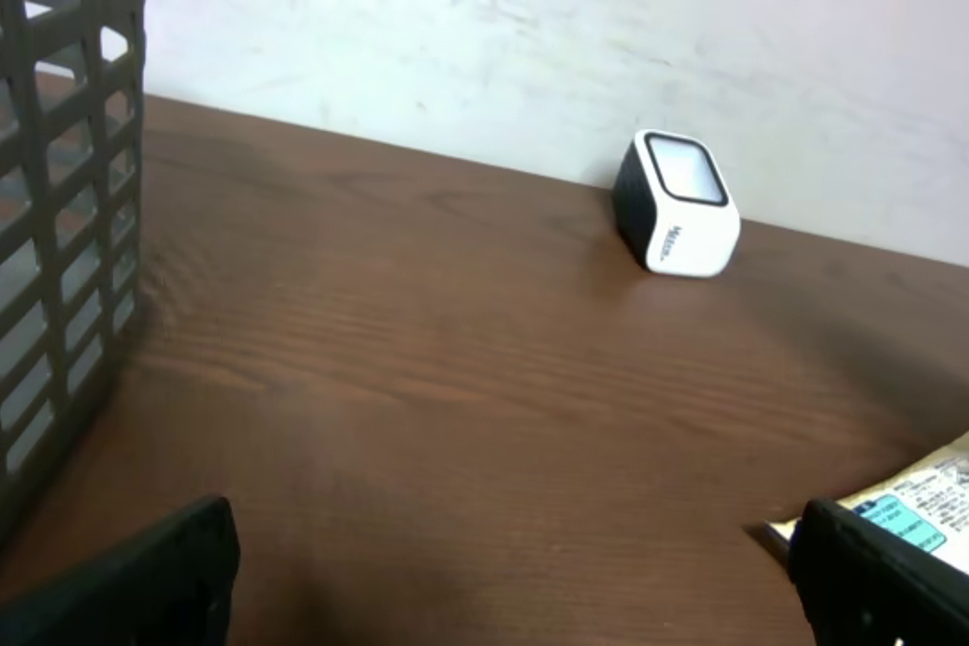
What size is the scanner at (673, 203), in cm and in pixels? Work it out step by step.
Actual size ≈ 11.0 cm
Opposite edges: (612, 203), (734, 203)
Size in the image = 734 - 612 = 122 px
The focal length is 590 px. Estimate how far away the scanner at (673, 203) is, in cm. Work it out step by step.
Depth = focal length · actual size / size in the image = 590 · 11.0 / 122 = 53.2 cm
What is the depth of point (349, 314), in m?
0.36
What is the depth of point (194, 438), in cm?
26.9
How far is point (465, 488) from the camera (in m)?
0.29
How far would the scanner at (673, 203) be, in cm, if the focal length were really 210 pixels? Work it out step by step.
Depth = focal length · actual size / size in the image = 210 · 11.0 / 122 = 18.9 cm
